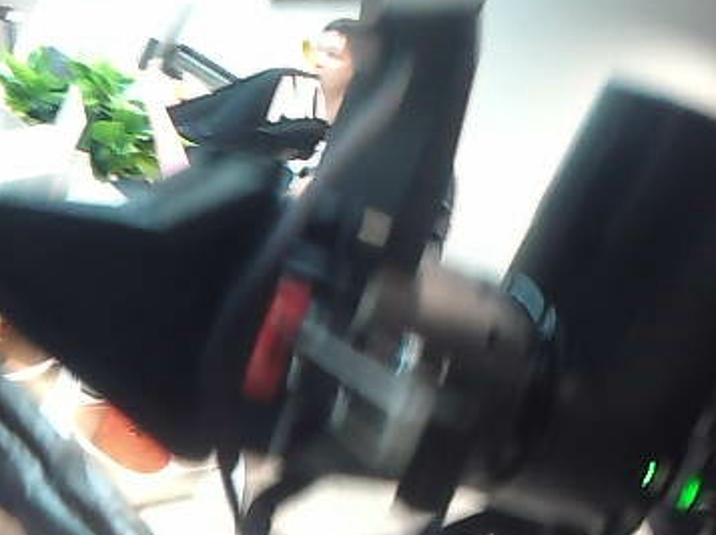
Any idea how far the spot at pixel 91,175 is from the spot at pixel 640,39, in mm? I get 3951 mm.
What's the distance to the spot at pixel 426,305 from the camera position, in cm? The camera is 20.5 cm from the spot at pixel 426,305.
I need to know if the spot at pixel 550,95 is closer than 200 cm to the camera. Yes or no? No.
